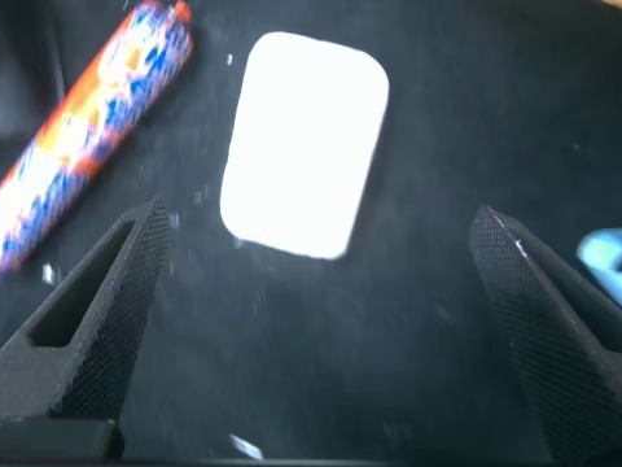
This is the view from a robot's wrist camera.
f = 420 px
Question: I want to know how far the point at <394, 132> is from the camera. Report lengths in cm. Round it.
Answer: Somewhere near 19 cm.

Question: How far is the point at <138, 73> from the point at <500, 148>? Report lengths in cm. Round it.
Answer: Close to 16 cm.

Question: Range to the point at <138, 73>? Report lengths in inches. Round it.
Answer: Close to 7 in.

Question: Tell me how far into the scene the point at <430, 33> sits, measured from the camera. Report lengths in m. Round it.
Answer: Depth: 0.18 m.

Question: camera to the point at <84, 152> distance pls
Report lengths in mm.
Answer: The depth is 183 mm.

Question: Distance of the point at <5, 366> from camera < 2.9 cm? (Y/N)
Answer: N

